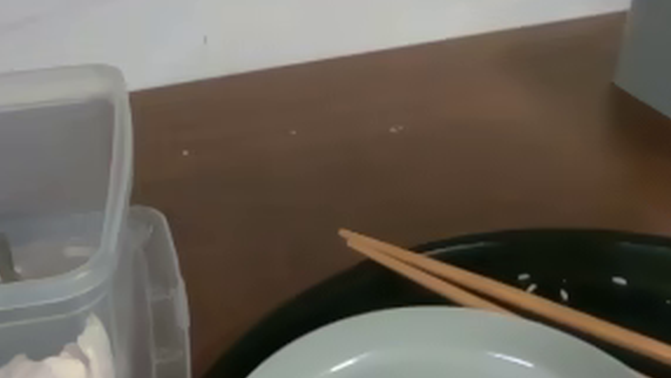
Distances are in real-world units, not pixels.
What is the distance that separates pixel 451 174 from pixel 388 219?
6.6cm

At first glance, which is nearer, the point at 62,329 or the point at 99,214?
the point at 62,329

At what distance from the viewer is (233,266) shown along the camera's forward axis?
415mm

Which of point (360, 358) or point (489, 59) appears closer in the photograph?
point (360, 358)

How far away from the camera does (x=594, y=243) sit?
0.394 meters

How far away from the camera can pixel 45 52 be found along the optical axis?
0.575m

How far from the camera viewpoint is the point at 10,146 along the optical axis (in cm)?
38.6

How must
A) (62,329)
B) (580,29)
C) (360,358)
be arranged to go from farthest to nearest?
1. (580,29)
2. (360,358)
3. (62,329)

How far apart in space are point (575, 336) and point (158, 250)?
22.0 centimetres

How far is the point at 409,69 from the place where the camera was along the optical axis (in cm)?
64.3

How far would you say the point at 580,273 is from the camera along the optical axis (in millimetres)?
390

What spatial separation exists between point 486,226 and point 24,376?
10.87 inches

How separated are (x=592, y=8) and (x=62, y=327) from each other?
0.634 metres

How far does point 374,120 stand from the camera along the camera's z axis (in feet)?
1.848

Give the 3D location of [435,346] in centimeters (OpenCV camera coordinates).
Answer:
(4.5, 7.1, 34.6)

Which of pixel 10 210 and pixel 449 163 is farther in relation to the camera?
pixel 449 163

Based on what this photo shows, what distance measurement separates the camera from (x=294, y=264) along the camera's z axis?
41.6 centimetres

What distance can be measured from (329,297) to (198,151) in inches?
8.29

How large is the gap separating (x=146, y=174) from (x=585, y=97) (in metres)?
0.333

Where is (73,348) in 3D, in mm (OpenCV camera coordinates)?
(-88, 54, 250)

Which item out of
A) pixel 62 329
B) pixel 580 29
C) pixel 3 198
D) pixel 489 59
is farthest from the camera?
pixel 580 29

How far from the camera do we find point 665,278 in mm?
384

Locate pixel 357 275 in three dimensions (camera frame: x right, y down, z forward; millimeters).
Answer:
(10, 42, 368)
